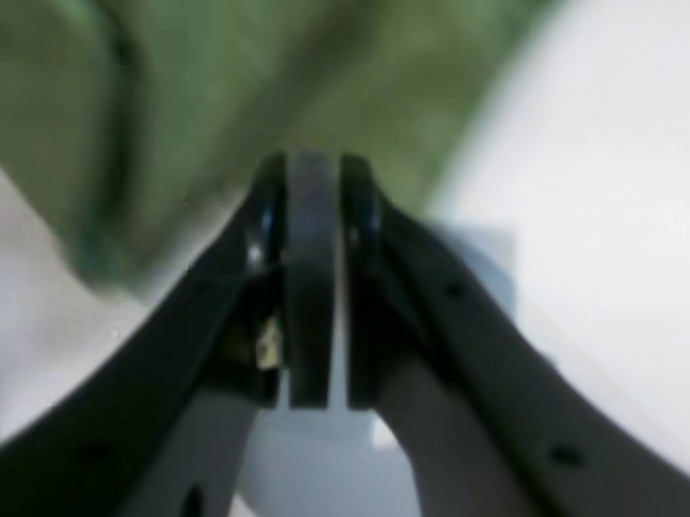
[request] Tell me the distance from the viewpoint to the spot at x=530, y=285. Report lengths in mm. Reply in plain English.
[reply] The depth at the spot at x=530, y=285 is 136 mm.
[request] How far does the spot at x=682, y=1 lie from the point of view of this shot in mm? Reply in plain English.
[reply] In this image, the depth of the spot at x=682, y=1 is roughly 122 mm.
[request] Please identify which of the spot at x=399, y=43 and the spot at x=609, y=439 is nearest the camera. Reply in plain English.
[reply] Of the spot at x=399, y=43 and the spot at x=609, y=439, the camera is closer to the spot at x=609, y=439.
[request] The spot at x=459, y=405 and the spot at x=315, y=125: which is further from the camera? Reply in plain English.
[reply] Comparing the spot at x=315, y=125 and the spot at x=459, y=405, the more distant object is the spot at x=315, y=125.
